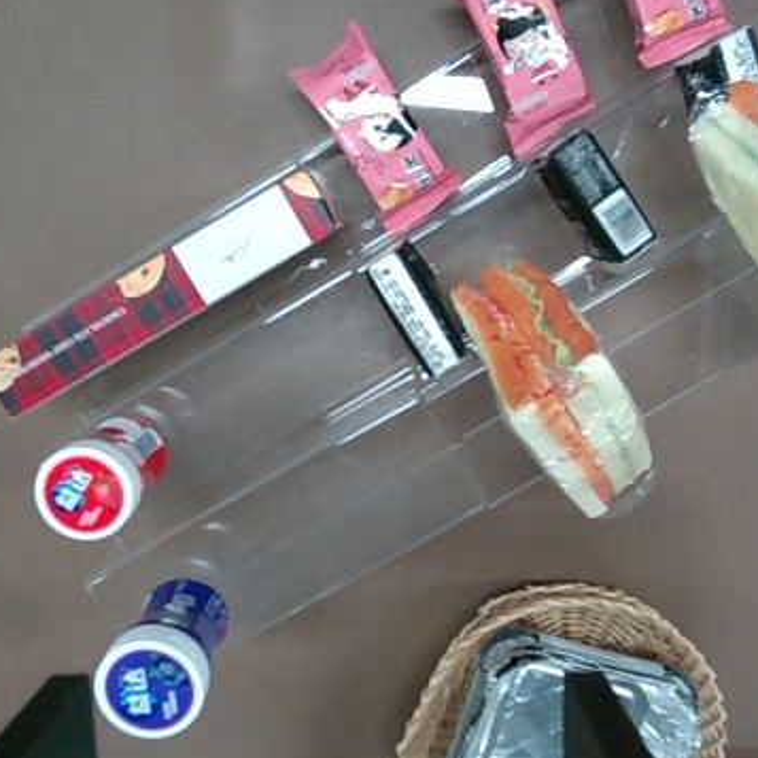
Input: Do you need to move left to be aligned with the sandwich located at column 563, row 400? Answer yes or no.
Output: No.
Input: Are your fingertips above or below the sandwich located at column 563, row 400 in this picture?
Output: Below.
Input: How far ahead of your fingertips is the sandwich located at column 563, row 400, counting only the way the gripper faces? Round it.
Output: 21 centimetres.
